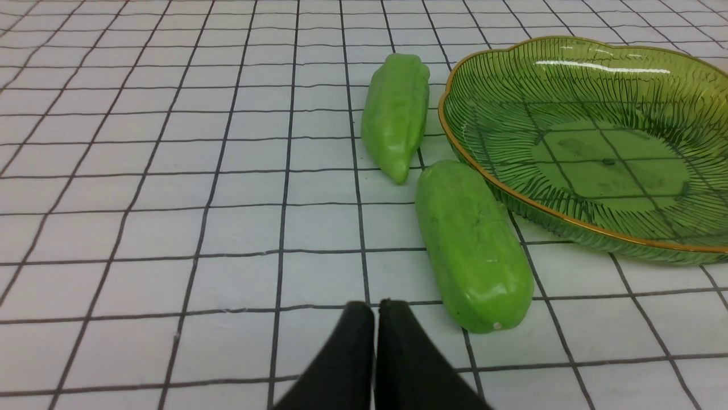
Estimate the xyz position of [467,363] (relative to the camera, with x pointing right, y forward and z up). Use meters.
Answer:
(0.049, 0.249, -0.073)

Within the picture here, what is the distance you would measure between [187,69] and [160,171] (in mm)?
145

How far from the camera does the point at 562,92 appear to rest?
426 mm

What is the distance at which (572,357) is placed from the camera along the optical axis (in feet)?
0.836

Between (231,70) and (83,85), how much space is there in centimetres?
12.1

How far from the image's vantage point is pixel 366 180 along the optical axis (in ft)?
1.138

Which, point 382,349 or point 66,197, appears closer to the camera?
point 382,349

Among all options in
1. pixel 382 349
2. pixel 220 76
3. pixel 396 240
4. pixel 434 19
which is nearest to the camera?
pixel 382 349

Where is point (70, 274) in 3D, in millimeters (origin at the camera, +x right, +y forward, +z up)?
(-160, 280, -34)

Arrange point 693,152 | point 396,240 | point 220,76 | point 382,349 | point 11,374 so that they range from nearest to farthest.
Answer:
point 382,349, point 11,374, point 396,240, point 693,152, point 220,76

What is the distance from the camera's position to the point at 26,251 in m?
0.291

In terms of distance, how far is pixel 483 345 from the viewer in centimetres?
25.7

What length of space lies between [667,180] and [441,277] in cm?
20.9

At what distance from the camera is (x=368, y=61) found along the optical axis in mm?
477

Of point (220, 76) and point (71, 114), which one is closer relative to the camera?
point (71, 114)

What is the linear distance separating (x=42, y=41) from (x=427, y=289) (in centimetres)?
44.4

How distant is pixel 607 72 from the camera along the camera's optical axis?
41.9cm

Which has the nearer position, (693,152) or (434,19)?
(693,152)

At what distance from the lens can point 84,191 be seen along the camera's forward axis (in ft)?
1.083

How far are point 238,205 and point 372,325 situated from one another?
237 mm

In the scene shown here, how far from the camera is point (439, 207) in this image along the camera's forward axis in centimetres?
26.9

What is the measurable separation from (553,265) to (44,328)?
0.271m

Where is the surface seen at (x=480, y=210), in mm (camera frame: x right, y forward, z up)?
(59, 264, 0)
